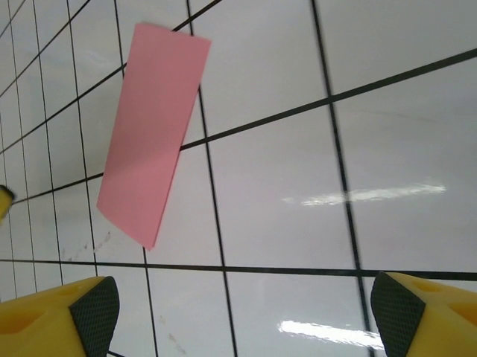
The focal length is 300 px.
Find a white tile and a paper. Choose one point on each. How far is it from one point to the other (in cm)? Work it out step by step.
White tile: pixel (262, 74), depth ≈ 19.7 cm
Paper: pixel (166, 62), depth ≈ 25.5 cm
Gap in the image plane ≈ 8.5 cm
Depth gap = 25.5 - 19.7 = 5.8 cm
Straight-line distance = sqrt(gap in the image plane^2 + depth gap^2) = sqrt(8.5^2 + 5.8^2) = 10.3 cm
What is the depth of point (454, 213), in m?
0.14
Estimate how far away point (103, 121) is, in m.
0.32
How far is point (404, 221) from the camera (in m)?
0.15
